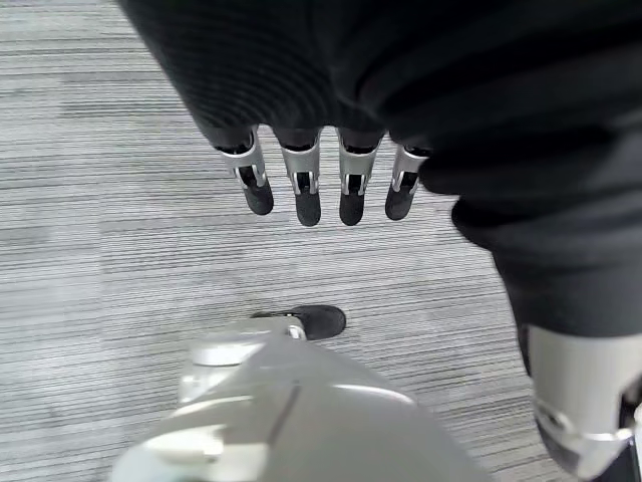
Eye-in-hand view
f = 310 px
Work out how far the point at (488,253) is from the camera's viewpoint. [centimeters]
The point at (488,253) sits 61 cm from the camera.

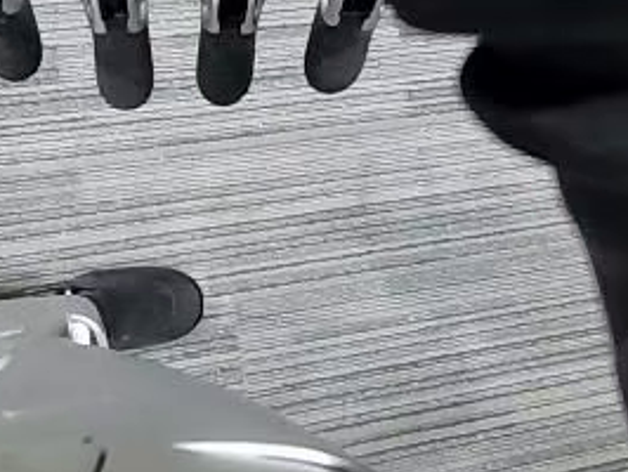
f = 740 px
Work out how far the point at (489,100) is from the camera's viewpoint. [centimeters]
The point at (489,100) sits 8 cm from the camera.

